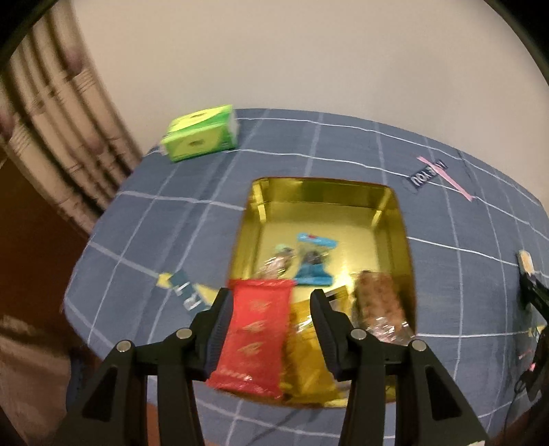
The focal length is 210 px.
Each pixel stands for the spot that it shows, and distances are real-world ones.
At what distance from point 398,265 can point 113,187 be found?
939 millimetres

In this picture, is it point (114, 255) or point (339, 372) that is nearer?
point (339, 372)

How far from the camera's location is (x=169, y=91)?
0.45 metres

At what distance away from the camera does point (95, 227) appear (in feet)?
1.05

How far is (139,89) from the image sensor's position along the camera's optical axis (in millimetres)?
449

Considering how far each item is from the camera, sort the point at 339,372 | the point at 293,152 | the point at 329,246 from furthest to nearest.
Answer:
1. the point at 293,152
2. the point at 329,246
3. the point at 339,372

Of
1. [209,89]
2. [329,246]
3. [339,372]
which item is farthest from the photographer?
[209,89]

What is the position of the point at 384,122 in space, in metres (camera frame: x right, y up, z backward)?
(0.256, 0.257, -0.376)

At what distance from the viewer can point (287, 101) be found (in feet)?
1.36

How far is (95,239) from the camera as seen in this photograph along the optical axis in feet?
0.99

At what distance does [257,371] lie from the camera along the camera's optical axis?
13.6 centimetres

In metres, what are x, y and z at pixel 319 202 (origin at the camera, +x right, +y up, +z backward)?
(0.066, 0.046, -0.274)

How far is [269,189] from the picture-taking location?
0.27m

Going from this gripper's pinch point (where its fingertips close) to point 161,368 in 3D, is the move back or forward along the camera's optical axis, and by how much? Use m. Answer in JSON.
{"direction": "back", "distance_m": 0.078}

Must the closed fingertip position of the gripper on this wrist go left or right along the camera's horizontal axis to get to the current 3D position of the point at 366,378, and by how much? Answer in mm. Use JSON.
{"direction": "right", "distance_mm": 30}

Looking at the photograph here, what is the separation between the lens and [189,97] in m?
0.46

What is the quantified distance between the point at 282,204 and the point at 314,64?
0.33 m

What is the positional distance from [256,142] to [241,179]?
10.3cm

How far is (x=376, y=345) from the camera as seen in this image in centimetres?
6.4

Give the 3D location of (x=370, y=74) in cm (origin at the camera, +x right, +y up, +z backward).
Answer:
(20.3, 33.0, -29.7)

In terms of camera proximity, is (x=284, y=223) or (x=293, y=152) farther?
(x=293, y=152)

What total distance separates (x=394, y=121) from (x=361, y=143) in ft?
0.46

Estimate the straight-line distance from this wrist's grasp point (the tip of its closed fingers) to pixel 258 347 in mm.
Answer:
57

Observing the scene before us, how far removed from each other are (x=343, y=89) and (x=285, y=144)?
0.20 m

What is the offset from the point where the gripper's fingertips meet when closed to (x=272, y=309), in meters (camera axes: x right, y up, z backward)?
(0.002, -0.027, -0.042)

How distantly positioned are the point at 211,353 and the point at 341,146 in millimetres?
372

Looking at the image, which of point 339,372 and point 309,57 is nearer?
point 339,372
